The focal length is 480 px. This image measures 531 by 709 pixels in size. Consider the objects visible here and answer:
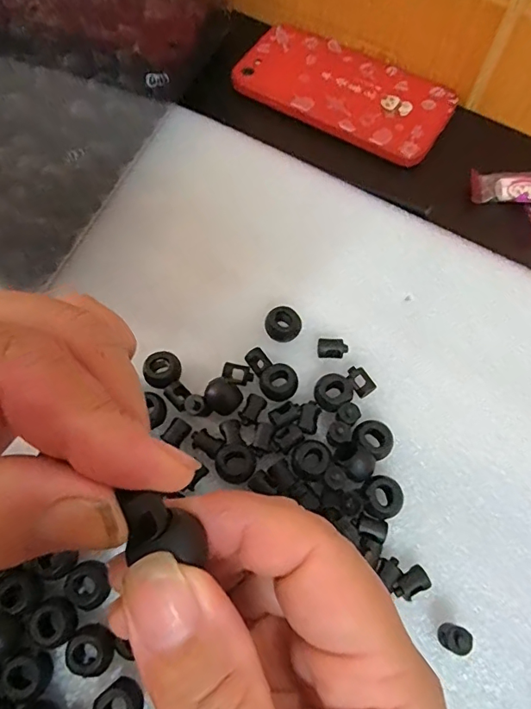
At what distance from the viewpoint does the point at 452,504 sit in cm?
21.5

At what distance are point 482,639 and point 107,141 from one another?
1.000 feet

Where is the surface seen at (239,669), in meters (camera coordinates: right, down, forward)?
(-0.005, 0.063, 0.096)

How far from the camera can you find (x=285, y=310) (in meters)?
0.239

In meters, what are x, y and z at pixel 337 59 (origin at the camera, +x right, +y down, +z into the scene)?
(0.049, -0.201, 0.328)

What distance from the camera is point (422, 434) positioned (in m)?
0.227

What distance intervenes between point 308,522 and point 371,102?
288 mm

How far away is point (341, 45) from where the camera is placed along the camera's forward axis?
333 millimetres

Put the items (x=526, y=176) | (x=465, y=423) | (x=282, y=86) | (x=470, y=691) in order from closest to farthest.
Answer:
(x=470, y=691)
(x=465, y=423)
(x=526, y=176)
(x=282, y=86)

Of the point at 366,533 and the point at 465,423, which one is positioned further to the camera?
the point at 465,423

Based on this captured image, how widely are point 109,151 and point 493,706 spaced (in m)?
0.319

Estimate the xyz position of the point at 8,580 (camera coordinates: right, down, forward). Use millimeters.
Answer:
(-103, 91, 193)

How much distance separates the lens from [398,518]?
211mm

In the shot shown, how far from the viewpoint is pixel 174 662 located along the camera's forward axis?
0.313ft

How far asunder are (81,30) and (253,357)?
23.6cm

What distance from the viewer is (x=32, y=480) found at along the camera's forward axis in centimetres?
9.6

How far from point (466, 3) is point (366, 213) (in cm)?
13.3

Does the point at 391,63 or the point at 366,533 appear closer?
the point at 366,533

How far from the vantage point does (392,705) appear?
0.322 feet

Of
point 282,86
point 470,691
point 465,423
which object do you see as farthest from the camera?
point 282,86

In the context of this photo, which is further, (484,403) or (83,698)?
(484,403)

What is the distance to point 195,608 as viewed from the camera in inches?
3.89

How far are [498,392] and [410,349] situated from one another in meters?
0.046
